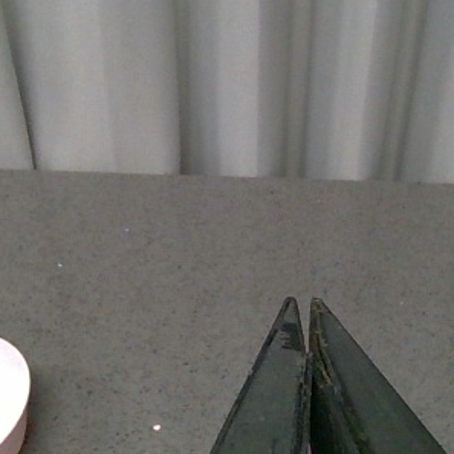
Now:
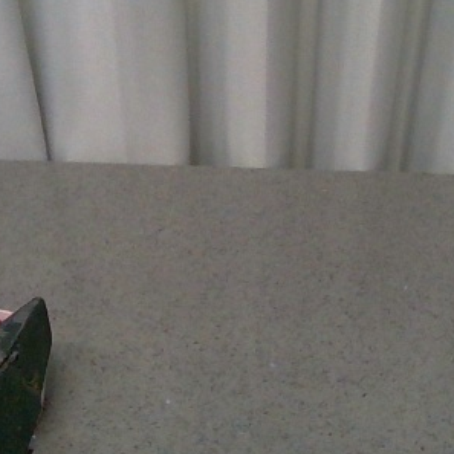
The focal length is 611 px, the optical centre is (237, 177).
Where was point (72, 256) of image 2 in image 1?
[58, 270]
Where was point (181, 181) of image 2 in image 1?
[170, 190]
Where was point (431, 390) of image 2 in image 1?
[429, 414]
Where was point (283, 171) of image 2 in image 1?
[275, 181]
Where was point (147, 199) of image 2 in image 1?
[136, 209]
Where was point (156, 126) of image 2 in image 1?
[145, 133]
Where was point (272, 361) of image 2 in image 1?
hidden
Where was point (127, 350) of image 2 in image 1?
[114, 372]
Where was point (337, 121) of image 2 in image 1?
[330, 129]
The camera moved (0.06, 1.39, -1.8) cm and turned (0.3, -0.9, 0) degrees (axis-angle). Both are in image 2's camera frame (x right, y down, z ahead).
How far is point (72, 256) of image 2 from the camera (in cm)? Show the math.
Match in image 1: (58, 270)
Lens distortion: small
With the camera's turn undone = (58, 270) rotated by (-0.3, 0.9, 0) degrees = (68, 273)
Disparity in y = 273 - 256 = 17 px
Pixels from centre = 273 - 177 = 96 px
Depth = (focal length · move down - pixels from centre · move ahead) / disparity = (611 · 1.39 - 96 · (-1.8)) / 17 = (849.29 - (-172.8)) / 17 = 1022.09 / 17 = 60.1 cm
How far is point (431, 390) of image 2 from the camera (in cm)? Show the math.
Match in image 1: (429, 414)
Lens distortion: small
With the camera's turn undone = (429, 414) rotated by (-0.3, 0.9, 0) degrees = (440, 419)
Disparity in y = 419 - 390 = 29 px
Pixels from centre = 419 - 177 = 242 px
Depth = (focal length · move down - pixels from centre · move ahead) / disparity = (611 · 1.39 - 242 · (-1.8)) / 29 = (849.29 - (-435.6)) / 29 = 1284.89 / 29 = 44.3 cm
